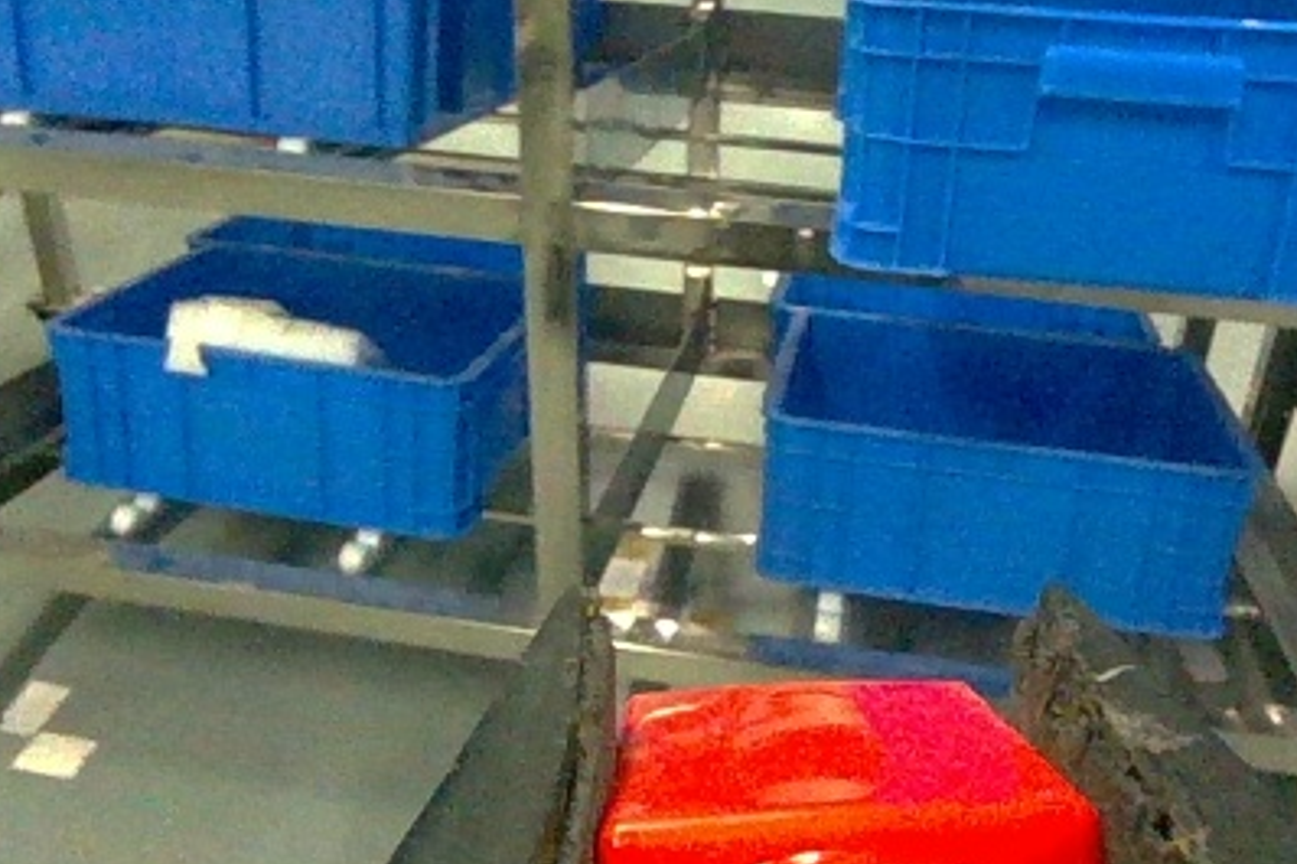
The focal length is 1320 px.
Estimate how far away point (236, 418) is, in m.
1.211
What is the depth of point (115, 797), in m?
1.287
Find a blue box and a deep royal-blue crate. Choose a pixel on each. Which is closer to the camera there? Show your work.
Blue box: pixel (953, 467), depth ≈ 111.6 cm
Deep royal-blue crate: pixel (343, 21), depth ≈ 94.5 cm
Depths: 94.5 < 111.6
Answer: deep royal-blue crate
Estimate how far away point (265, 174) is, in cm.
93.5
